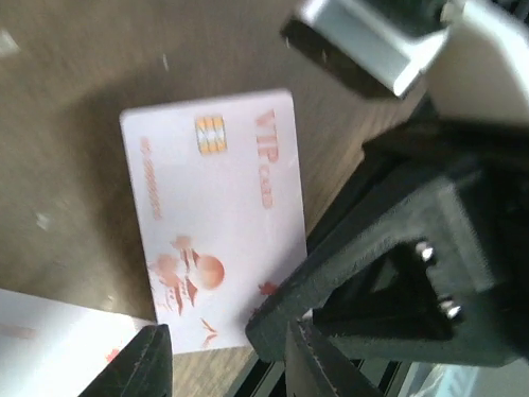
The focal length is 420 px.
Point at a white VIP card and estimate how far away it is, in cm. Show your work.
Position in the image: (214, 171)
Endpoints: (205, 99), (235, 346)
Span in the image = sqrt((235 - 205)**2 + (346 - 99)**2) = 249 px
Actual span ~ 8.6 cm
Depth = focal length * actual span / span in the image = 420 * 8.6 / 249 = 14.5 cm
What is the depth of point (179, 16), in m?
0.182
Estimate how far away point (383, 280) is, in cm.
16.1
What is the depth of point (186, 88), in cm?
18.0
